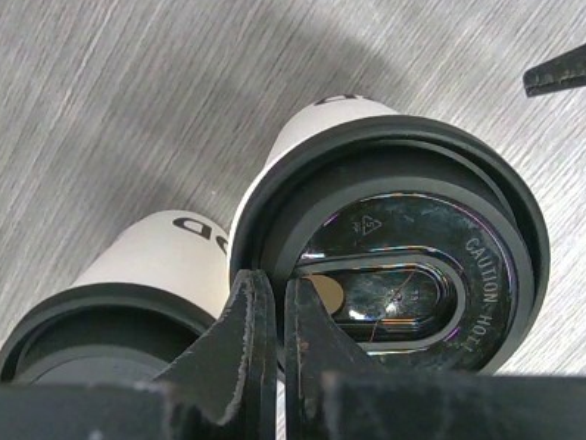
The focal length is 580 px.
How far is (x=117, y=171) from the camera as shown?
277 mm

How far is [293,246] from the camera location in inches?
5.50

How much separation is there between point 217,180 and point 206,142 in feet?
0.064

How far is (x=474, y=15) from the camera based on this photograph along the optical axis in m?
0.252

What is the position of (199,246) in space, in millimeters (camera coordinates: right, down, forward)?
(-39, 11, 242)

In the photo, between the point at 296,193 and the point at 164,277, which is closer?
the point at 296,193

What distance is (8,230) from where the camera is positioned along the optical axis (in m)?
0.287

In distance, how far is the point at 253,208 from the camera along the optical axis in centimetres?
15.0

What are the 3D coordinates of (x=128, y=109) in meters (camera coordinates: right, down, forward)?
(-0.076, -0.051, 0.265)

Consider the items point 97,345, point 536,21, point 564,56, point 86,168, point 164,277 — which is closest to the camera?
point 564,56

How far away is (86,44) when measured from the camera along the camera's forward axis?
25.4 centimetres

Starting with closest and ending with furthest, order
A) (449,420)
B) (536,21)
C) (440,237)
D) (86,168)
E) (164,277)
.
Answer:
(449,420), (440,237), (164,277), (536,21), (86,168)

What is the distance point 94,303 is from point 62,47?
5.24 inches

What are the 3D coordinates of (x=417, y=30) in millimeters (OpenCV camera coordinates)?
(55, -84, 254)

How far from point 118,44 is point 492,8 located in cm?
16.5

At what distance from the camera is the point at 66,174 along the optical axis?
0.277 metres

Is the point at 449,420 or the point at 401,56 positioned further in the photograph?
the point at 401,56

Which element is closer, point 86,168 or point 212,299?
point 212,299

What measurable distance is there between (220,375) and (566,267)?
267 millimetres

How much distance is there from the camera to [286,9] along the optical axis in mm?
250

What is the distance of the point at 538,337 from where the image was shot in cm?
31.7

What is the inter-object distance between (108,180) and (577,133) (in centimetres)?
22.6

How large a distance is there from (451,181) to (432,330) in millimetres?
42
